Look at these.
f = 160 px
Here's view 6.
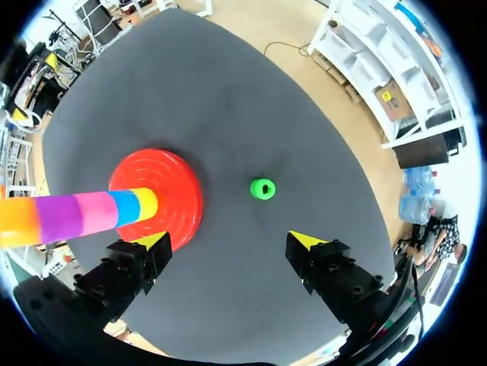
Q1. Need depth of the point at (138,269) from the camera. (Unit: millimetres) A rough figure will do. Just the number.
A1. 62

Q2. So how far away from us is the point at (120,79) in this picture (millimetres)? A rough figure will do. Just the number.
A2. 248

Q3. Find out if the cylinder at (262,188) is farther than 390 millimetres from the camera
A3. No.

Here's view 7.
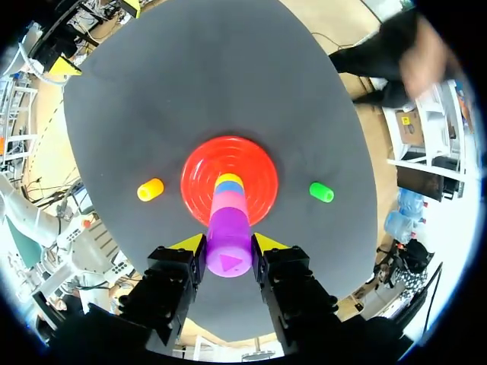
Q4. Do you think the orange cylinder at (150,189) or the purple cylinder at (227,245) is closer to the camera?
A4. purple cylinder

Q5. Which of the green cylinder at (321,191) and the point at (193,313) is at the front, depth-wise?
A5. green cylinder at (321,191)

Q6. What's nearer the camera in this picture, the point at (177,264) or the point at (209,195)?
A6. point at (177,264)

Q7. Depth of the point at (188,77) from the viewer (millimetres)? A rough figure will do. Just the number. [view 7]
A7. 251

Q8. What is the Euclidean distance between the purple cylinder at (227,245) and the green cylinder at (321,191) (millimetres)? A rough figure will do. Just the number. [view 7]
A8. 229

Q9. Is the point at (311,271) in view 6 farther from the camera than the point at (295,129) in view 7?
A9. No.

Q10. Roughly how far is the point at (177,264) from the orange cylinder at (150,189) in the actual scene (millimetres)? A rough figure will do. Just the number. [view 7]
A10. 203

